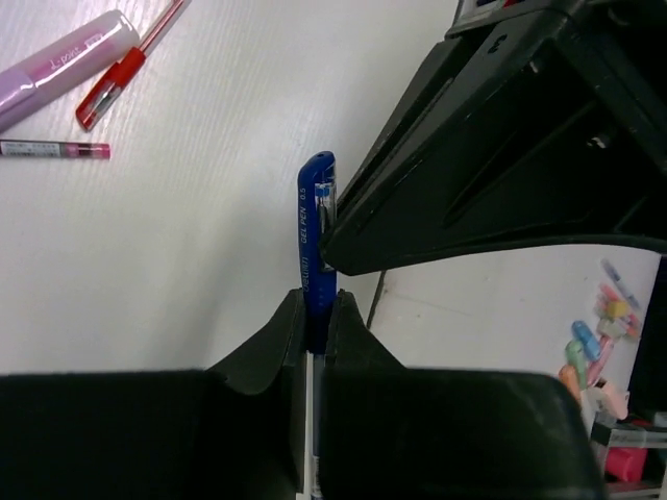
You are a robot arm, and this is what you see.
[INFO] less depth (the point at (401, 74) vs the lilac highlighter at (63, 65)): lilac highlighter at (63, 65)
[INFO] less depth (the red pen at (114, 84) vs the point at (340, 57)): red pen at (114, 84)
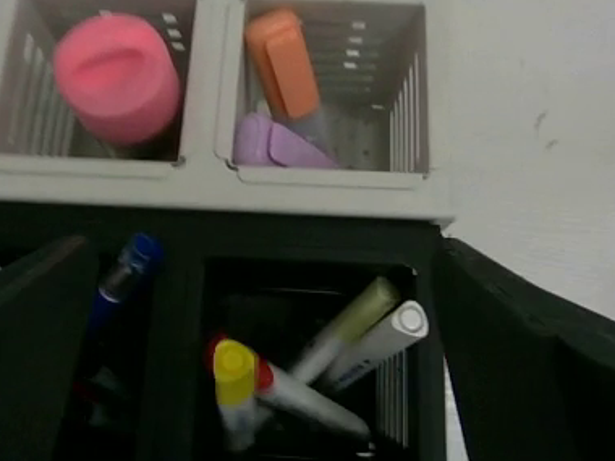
[INFO] less depth (the white marker at (390, 338) vs the point at (330, 346)): white marker at (390, 338)
